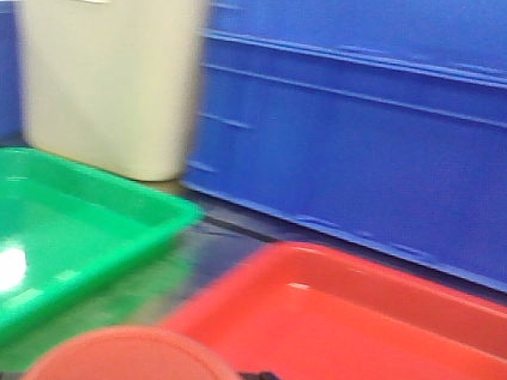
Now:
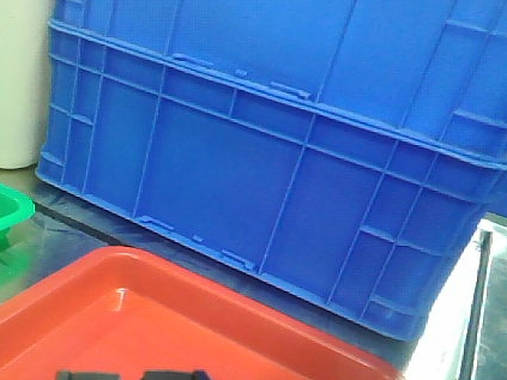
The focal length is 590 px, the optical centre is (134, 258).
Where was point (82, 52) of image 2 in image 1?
[240, 57]
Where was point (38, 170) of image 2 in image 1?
[187, 179]
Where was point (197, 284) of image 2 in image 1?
[387, 276]
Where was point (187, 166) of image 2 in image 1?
[354, 159]
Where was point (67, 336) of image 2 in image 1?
[256, 331]
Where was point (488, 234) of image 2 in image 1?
out of view
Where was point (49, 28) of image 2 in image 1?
[204, 38]
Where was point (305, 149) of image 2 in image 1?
[495, 128]
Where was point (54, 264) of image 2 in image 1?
[223, 265]
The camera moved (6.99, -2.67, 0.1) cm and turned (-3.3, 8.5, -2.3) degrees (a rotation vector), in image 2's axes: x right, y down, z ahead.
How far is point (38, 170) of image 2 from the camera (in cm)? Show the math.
Match in image 1: (187, 179)
Lens distortion: small
Corrected for the turn = (187, 179) rotated by (3.3, -8.5, 2.3) degrees = (103, 145)
Shift in x = 103 - 38 = 65 px
Pixels from centre = 103 - 134 = -31 px
Depth = (focal length * move right - pixels from centre * move ahead) / shift = (590 * 6.99 - (-31) * 0.1) / 65 = (4124.1 - (-3.1)) / 65 = 4127.2 / 65 = 63.5 cm
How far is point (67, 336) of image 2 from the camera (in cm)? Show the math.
Match in image 1: (256, 331)
Lens distortion: small
Corrected for the turn = (256, 331) rotated by (3.3, -8.5, 2.3) degrees = (164, 299)
Shift in x = 164 - 67 = 97 px
Pixels from centre = 164 - 134 = 30 px
Depth = (focal length * move right - pixels from centre * move ahead) / shift = (590 * 6.99 - 30 * 0.1) / 97 = (4124.1 - 3) / 97 = 4121.1 / 97 = 42.5 cm
